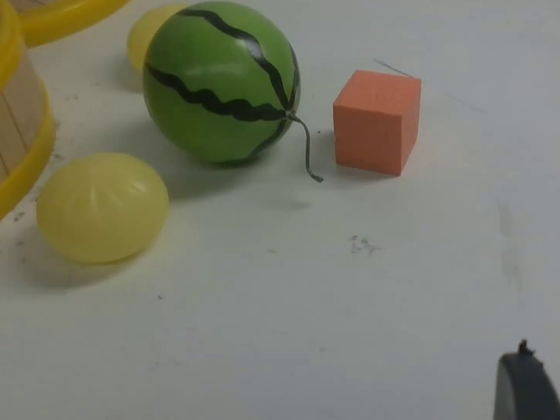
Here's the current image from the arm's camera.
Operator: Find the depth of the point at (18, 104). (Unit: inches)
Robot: About 14.0 inches.
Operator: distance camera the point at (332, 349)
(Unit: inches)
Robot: About 10.8 inches.
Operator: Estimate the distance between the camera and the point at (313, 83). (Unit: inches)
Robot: About 16.3 inches.
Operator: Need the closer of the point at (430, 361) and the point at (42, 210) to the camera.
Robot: The point at (430, 361).
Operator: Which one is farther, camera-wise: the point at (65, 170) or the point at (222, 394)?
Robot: The point at (65, 170).
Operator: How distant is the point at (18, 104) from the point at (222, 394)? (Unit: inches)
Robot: About 7.3 inches.
